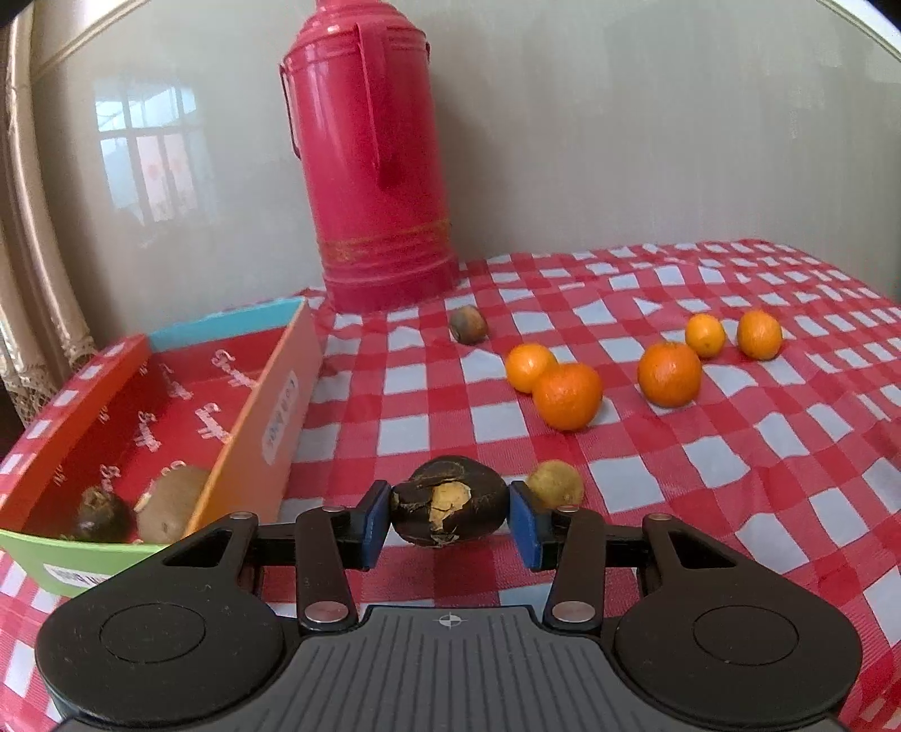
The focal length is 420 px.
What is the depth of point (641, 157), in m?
0.474
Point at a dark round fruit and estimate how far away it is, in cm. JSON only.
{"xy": [101, 516], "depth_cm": 17.1}
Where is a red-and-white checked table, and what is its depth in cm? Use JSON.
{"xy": [732, 451], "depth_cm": 19.4}
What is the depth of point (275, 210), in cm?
48.5
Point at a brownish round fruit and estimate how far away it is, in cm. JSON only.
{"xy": [468, 325], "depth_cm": 31.9}
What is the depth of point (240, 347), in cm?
32.5
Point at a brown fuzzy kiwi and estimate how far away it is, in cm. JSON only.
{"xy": [168, 510], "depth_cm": 15.3}
